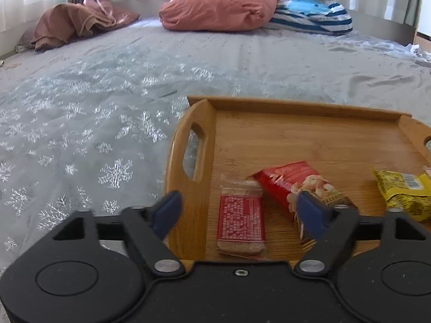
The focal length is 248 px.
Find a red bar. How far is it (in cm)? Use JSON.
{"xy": [241, 223], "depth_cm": 18.1}
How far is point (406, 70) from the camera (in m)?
0.723
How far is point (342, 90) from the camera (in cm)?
46.6
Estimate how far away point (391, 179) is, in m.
0.221
